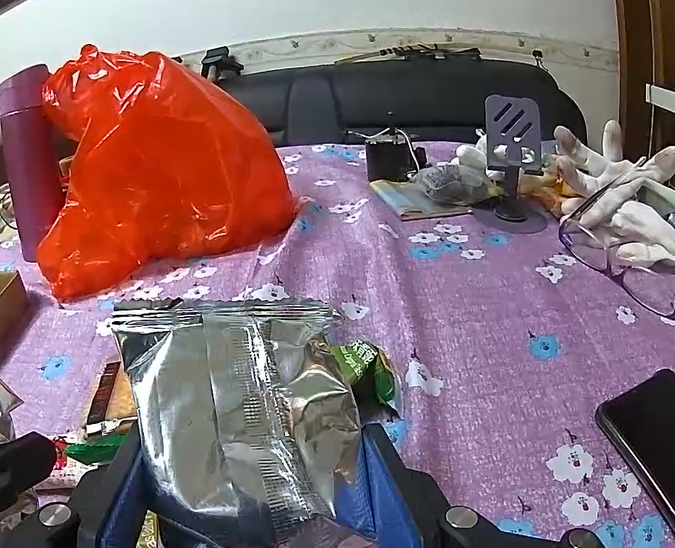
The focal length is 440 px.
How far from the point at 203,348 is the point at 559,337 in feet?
0.78

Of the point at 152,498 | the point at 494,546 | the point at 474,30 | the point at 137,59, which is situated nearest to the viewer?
the point at 494,546

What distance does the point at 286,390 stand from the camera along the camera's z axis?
10.9 centimetres

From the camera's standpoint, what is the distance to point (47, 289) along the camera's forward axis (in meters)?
0.35

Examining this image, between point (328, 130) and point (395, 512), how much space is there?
4.680 feet

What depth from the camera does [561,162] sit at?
1.159 ft

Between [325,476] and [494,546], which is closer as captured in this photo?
[494,546]

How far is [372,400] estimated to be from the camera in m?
0.22

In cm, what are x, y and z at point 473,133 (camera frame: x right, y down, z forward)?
(46.7, -46.7, 135.6)

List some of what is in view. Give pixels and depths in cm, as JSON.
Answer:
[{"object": "grey phone stand", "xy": [510, 147], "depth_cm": 40.2}]

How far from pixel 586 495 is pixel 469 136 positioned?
4.429 feet

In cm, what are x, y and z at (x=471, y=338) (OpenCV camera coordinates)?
(8.6, 3.8, 26.4)

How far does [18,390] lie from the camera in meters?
0.23

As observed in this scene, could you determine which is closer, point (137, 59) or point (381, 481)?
point (381, 481)

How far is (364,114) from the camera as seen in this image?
141.7 centimetres

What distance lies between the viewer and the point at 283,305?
0.429 feet

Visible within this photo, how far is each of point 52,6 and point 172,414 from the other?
7.342 ft

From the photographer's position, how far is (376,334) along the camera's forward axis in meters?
0.27
